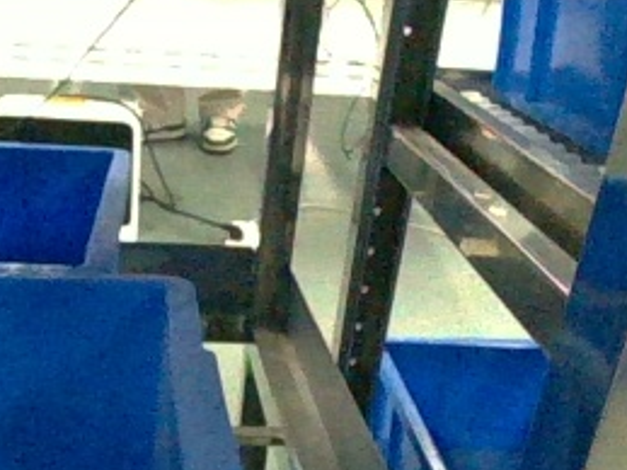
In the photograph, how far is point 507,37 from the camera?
1115mm

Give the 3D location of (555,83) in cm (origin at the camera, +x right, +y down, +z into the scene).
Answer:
(24.1, -15.2, 102.0)

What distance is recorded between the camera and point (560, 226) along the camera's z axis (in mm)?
710

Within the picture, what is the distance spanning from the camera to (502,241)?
26.07 inches

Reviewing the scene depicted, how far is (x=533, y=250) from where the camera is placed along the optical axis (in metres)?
0.622

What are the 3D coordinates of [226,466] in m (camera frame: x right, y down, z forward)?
(-0.033, 0.087, 0.358)

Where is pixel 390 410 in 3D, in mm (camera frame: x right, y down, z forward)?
(96, 225, 1248)

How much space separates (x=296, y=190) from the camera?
105.4cm

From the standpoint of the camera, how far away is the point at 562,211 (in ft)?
2.296

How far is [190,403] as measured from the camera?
404mm

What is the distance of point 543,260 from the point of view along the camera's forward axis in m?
0.601

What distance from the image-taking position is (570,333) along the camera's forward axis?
297 mm
